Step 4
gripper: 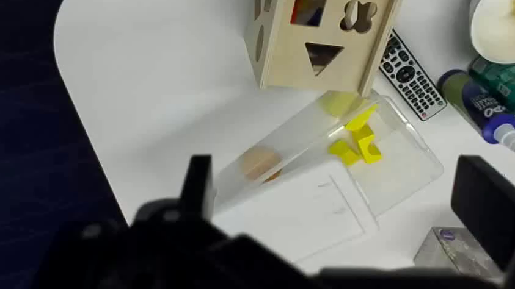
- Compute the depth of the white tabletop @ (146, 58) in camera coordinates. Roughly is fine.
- 25 in
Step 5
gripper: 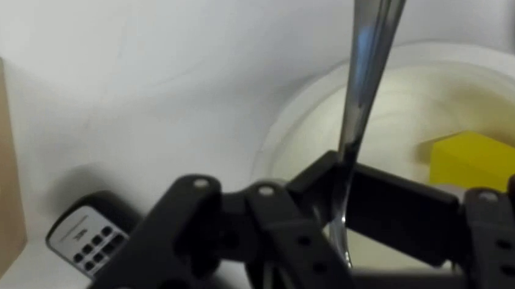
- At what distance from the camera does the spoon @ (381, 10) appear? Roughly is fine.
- 5 in
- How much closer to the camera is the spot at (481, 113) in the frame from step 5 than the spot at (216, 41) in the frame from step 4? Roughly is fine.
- 16 in
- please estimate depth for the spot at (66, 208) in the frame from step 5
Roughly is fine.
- 12 in
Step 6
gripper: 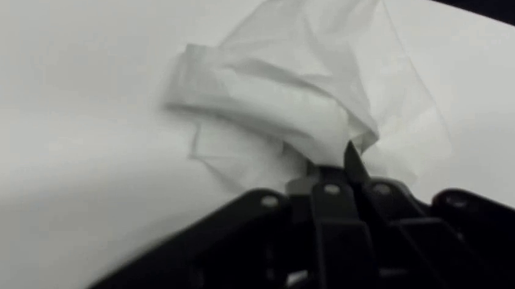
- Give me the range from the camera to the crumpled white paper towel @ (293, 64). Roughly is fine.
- 6 in
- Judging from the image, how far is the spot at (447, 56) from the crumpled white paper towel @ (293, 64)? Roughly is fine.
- 3 in
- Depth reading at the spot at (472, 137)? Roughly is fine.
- 8 in
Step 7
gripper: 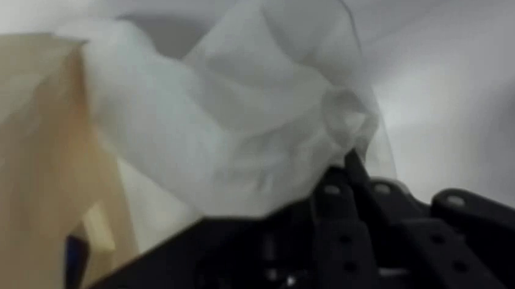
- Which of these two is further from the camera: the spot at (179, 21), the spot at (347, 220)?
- The spot at (179, 21)
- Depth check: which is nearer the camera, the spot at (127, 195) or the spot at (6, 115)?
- The spot at (6, 115)
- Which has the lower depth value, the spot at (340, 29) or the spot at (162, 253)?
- The spot at (162, 253)
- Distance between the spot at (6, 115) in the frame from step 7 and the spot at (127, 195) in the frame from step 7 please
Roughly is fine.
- 3 in
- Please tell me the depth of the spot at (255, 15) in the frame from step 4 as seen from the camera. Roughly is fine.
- 23 in
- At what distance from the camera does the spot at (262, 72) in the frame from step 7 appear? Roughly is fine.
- 6 in
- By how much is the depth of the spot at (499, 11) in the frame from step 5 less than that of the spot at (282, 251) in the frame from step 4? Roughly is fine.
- 20 in
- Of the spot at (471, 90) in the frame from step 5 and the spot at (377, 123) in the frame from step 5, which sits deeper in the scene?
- The spot at (377, 123) in the frame from step 5
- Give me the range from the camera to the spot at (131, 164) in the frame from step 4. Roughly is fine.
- 29 in
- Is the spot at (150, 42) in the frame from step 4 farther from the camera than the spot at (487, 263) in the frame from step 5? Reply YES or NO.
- YES
